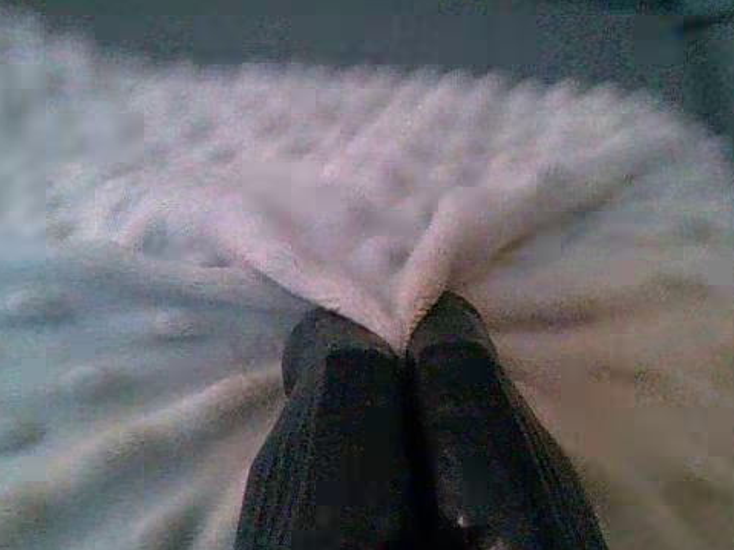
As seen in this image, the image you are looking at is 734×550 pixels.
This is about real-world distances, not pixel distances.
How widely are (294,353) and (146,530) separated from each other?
0.112 feet

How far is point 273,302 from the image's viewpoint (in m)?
0.10

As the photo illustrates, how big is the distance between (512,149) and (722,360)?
0.221 feet

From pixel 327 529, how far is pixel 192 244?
0.07 metres

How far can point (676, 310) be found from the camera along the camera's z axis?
122 mm

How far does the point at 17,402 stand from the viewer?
0.320 ft

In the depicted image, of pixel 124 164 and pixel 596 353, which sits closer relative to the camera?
pixel 596 353

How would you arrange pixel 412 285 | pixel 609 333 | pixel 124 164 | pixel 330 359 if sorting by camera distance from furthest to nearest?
pixel 124 164 > pixel 609 333 > pixel 412 285 > pixel 330 359

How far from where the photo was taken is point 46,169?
0.447 feet

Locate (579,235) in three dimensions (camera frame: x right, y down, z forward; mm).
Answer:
(44, -8, 131)

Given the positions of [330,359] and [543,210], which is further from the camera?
[543,210]

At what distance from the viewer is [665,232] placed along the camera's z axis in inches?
5.43

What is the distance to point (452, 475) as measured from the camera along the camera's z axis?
60mm

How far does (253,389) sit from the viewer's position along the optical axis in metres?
0.10

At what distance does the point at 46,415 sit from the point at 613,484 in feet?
0.28

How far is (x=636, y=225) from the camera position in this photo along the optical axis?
138 mm

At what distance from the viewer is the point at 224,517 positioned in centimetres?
8.7

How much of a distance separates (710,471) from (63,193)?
130 millimetres

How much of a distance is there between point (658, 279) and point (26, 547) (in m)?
0.12

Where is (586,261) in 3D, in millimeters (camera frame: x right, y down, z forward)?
(43, -3, 125)

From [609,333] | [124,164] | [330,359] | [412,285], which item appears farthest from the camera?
[124,164]

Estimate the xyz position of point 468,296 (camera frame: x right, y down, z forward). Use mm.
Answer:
(18, 4, 109)
